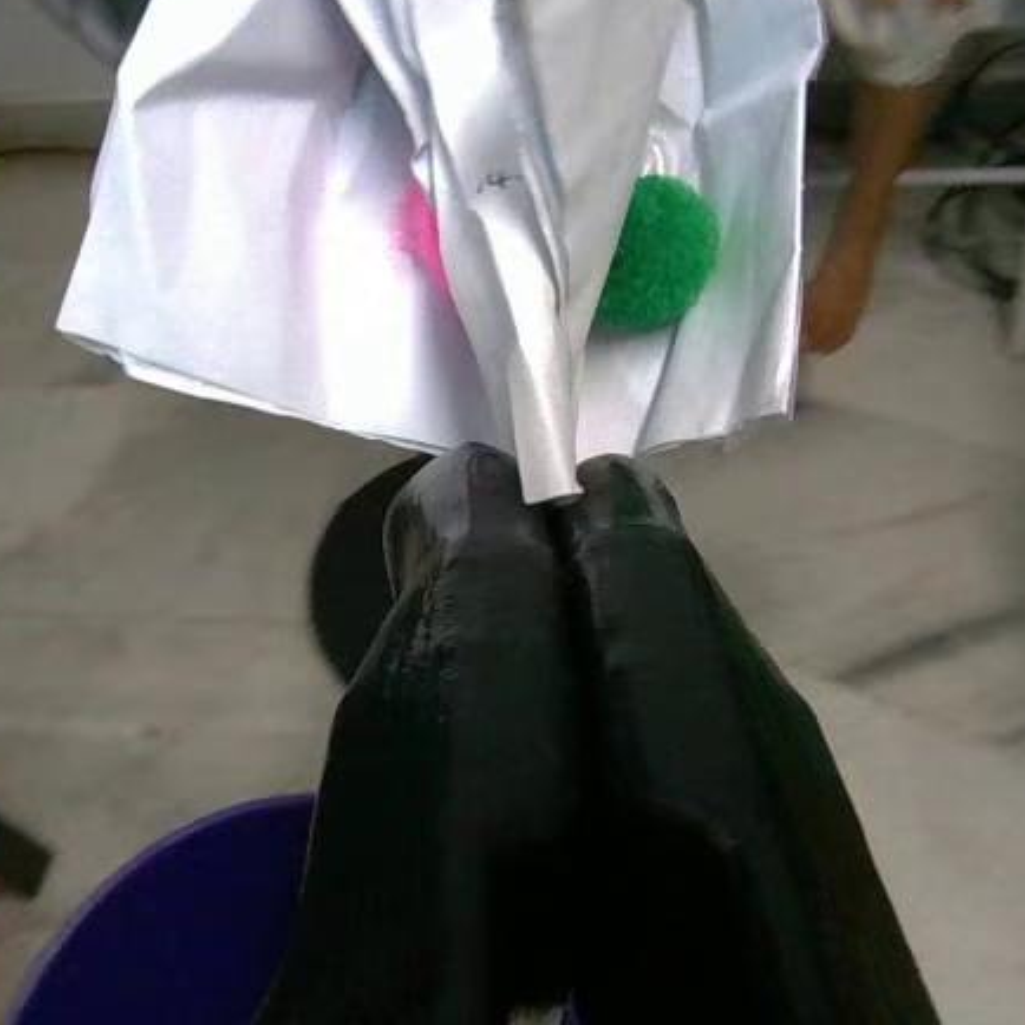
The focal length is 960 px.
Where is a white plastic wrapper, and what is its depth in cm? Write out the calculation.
Pixel: (277, 62)
Endpoints: (104, 150), (799, 207)
Span in the image = sqrt((799 - 104)**2 + (207 - 150)**2) = 697 px
Actual span ~ 8.7 cm
Distance = focal length * actual span / span in the image = 960 * 8.7 / 697 = 12.0 cm
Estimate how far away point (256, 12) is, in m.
0.113
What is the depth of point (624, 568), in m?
0.072
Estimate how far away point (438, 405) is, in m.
0.113
